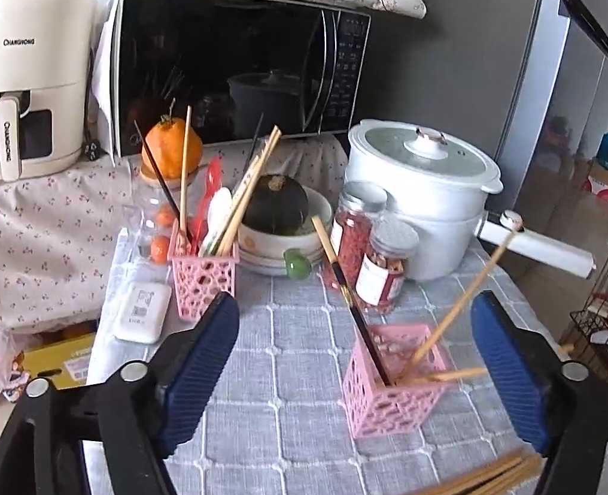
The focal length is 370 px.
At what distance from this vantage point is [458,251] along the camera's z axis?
0.513 m

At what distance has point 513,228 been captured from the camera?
1.584 feet

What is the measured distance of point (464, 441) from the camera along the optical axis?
322mm

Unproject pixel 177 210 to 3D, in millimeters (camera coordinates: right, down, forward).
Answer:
(-148, -40, 411)

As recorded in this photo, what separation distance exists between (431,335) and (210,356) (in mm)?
269

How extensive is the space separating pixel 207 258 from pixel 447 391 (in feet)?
0.989

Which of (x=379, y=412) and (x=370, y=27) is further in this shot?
(x=370, y=27)

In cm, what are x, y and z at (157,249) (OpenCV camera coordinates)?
(-20.2, 0.7, 48.1)

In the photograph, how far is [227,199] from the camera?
0.406m

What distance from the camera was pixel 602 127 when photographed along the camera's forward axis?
2.973 feet

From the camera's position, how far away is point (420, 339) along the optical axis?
13.28 inches

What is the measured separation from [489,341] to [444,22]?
0.758 m

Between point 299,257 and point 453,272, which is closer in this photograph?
point 299,257

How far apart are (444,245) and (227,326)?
0.432m

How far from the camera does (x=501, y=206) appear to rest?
0.652 meters

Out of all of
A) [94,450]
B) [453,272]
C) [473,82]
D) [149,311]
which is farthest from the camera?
[473,82]

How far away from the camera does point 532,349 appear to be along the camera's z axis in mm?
81

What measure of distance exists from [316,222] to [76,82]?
0.464m

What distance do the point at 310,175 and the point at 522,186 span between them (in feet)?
1.411

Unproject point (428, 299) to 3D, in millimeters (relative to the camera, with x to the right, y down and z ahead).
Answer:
(176, 77, 505)

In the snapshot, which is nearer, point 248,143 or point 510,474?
point 510,474

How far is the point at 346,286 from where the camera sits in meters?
0.305

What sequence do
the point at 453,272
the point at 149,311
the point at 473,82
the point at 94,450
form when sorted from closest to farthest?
1. the point at 94,450
2. the point at 149,311
3. the point at 453,272
4. the point at 473,82
